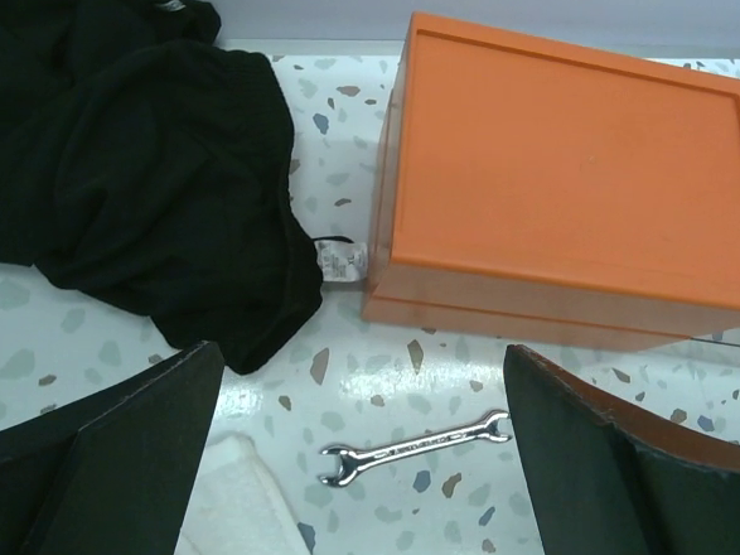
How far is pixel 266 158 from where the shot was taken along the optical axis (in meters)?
0.393

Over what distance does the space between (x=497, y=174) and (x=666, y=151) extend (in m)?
0.114

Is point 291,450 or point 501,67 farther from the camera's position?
point 291,450

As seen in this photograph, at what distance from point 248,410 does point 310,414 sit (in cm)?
4.4

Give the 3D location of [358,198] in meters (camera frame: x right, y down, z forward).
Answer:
(-0.009, -0.067, 0.418)

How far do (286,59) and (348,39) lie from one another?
7.8 centimetres

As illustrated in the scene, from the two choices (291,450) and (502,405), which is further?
(502,405)

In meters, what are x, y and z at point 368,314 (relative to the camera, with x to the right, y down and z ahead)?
(-0.001, 0.027, 0.363)

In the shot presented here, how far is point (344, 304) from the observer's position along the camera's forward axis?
387mm

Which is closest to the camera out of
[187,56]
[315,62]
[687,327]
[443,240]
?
[443,240]

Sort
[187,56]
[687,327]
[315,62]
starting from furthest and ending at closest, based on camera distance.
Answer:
[315,62] > [187,56] > [687,327]

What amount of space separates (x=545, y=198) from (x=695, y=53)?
41.6 cm

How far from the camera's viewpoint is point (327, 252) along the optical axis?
0.373m

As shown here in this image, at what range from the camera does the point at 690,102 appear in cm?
30.5

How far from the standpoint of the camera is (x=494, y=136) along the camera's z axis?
0.910 feet

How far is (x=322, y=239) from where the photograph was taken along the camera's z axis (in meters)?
0.382

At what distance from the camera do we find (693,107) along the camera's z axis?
0.304m

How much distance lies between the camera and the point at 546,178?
27.4cm

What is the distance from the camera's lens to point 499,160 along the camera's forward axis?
0.273m

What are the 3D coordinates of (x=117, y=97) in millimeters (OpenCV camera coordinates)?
(-175, -125, 344)

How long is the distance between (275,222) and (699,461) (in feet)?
1.061

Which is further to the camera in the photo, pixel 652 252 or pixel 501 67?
pixel 501 67

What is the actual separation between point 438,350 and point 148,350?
8.47 inches
